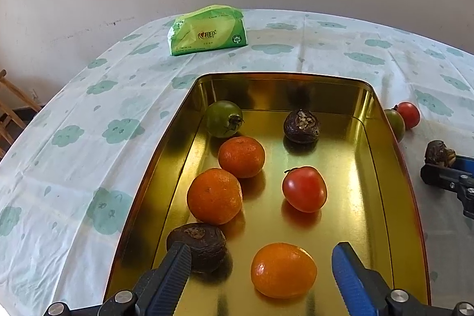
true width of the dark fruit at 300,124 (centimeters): 3.4
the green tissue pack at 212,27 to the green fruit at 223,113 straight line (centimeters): 24.4
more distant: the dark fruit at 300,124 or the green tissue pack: green tissue pack
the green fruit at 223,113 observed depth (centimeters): 22.2
